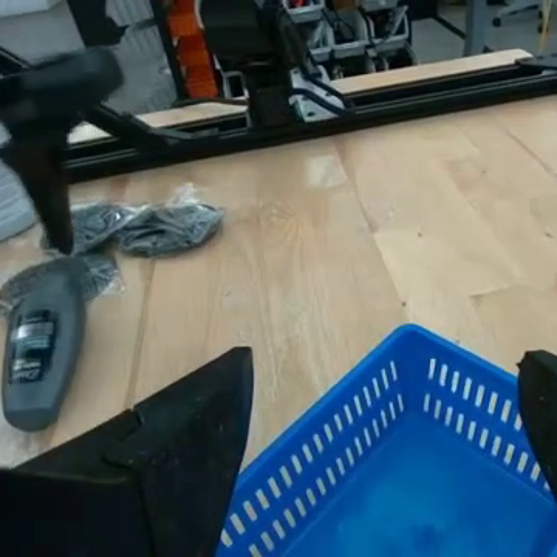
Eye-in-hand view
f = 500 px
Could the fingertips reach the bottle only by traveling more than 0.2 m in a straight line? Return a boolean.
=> true
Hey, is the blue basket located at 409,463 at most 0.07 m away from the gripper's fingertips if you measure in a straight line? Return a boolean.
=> false
